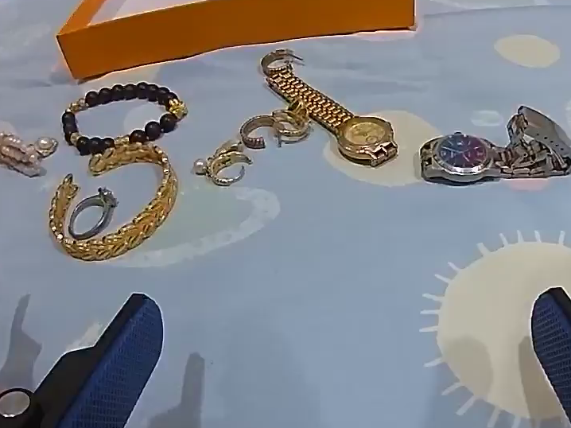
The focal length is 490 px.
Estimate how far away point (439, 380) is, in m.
0.127
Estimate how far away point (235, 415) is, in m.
0.124
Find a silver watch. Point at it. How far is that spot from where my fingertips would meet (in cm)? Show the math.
Where the fingertips would meet: at (352, 304), depth ≈ 12.9 cm
Silver watch: at (537, 150), depth ≈ 17.3 cm
Ahead = object depth - fingertip depth = 17.3 - 12.9 = 4.4 cm
Right of the fingertips ≈ 6.9 cm
Down from the fingertips ≈ -4.3 cm
Straight-line distance = √(ahead² + right² + down²) = √(4.4² + 6.9² + (-4.3)²) = 9.2 cm
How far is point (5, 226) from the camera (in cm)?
18.3
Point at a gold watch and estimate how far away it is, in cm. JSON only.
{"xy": [366, 139], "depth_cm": 19.6}
